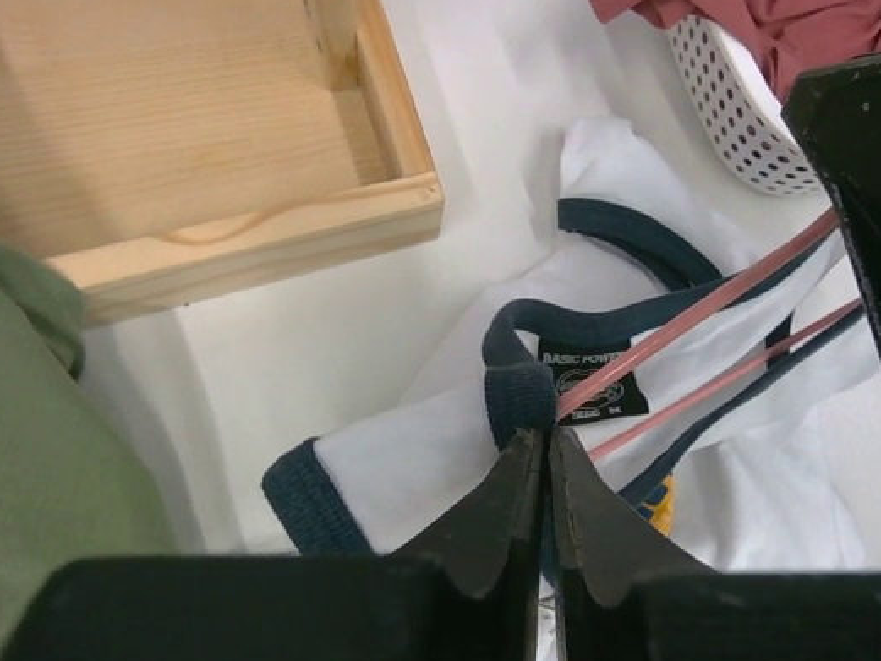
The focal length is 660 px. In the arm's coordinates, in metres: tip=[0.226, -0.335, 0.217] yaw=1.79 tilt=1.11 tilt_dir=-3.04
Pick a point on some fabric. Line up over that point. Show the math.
Fabric: pixel (76, 496)
Going straight down, the gripper lands at: (455, 484)
Offset right in the image ≈ -0.152 m
Offset up in the image ≈ -0.010 m
Image right, in the arm's axes = (cos(yaw), sin(yaw)) = (cos(1.79), sin(1.79)) = (-0.217, 0.976)
Image up, in the arm's axes = (-sin(yaw), cos(yaw)) = (-0.976, -0.217)
Move = offset right × image right + offset up × image up = -0.152 × (-0.217, 0.976) + (-0.010) × (-0.976, -0.217) = (0.043, -0.146) m
Goal = tip + move = (0.226, -0.335) + (0.043, -0.146) = (0.269, -0.481) m
Length of the move = √(0.043² + (-0.146)²) = 0.152 m
Lined up before the move (within 0.02 m)? 0.152 ≥ 0.02, so no
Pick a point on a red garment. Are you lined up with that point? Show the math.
Red garment: pixel (805, 12)
Going straight down, the gripper lands at: (455, 484)
Offset right in the image ≈ 0.191 m
Offset up in the image ≈ 0.272 m
Image right, in the arm's axes = (cos(yaw), sin(yaw)) = (cos(1.79), sin(1.79)) = (-0.217, 0.976)
Image up, in the arm's axes = (-sin(yaw), cos(yaw)) = (-0.976, -0.217)
Move = offset right × image right + offset up × image up = 0.191 × (-0.217, 0.976) + 0.272 × (-0.976, -0.217) = (-0.307, 0.127) m
Goal = tip + move = (0.226, -0.335) + (-0.307, 0.127) = (-0.081, -0.208) m
Length of the move = √((-0.307)² + 0.127²) = 0.332 m
Lined up (within 0.02 m)? 0.332 ≥ 0.02, so no
